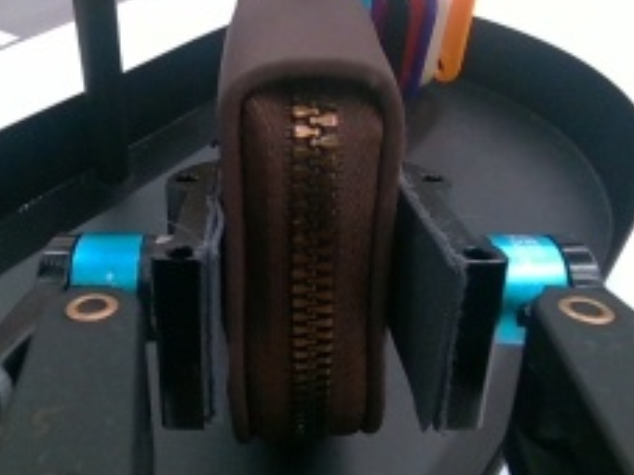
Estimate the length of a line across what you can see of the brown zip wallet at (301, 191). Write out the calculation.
Actual span ≈ 2.5 cm
Endpoints: (222, 191), (395, 191)
Span in the image = 395 - 222 = 173 px
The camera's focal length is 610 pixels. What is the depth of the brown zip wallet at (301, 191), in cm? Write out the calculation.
Depth = focal length × actual span / span in the image = 610 × 2.5 / 173 = 8.8 cm
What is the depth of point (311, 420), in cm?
9.9
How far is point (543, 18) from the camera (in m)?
0.324
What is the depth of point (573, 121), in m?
0.221
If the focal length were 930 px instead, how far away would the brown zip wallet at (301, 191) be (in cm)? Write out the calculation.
Depth = focal length × actual span / span in the image = 930 × 2.5 / 173 = 13.4 cm
